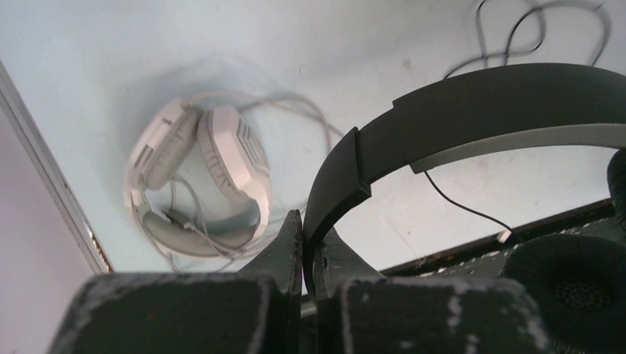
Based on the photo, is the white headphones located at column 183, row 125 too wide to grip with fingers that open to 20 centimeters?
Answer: no
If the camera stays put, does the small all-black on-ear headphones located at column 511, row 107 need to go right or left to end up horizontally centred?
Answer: left
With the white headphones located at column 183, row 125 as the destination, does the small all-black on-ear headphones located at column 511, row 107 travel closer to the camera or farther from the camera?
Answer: farther
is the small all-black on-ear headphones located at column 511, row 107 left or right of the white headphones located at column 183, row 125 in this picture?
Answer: right
